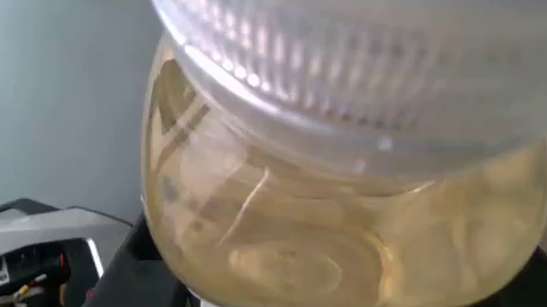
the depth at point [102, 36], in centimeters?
approx. 138.2 centimeters
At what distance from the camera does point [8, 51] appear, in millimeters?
approx. 1279 millimeters
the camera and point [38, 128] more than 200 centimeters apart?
no
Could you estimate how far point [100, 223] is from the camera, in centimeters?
approx. 82.4 centimeters
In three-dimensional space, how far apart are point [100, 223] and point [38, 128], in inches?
approx. 20.4 inches
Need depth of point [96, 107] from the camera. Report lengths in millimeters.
approx. 1219 millimeters
